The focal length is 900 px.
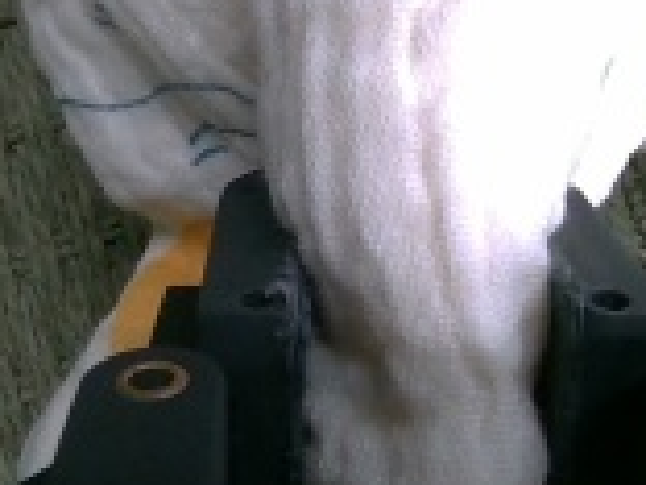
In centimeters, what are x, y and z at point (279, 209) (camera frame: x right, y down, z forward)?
(-0.4, -0.3, 8.9)

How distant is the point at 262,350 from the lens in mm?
77

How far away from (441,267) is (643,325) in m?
0.018

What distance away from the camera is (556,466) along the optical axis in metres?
0.083

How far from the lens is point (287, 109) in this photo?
0.274 ft

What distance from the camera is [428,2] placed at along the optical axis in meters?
0.079

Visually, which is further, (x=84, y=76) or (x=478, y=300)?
(x=84, y=76)

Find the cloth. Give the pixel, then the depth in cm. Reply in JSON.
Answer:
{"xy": [412, 97], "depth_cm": 8.0}

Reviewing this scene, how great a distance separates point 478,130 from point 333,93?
1.3 centimetres

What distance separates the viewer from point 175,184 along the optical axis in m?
0.113

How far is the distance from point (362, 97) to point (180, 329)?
0.095 feet

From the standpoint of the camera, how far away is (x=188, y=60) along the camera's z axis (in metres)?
0.094

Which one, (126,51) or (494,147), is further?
(126,51)

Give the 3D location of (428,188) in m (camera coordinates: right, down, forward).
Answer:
(0.009, -0.005, 0.081)

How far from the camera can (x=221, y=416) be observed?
0.069m

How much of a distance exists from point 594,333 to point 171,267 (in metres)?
0.057

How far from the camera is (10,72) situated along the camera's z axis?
0.189 meters
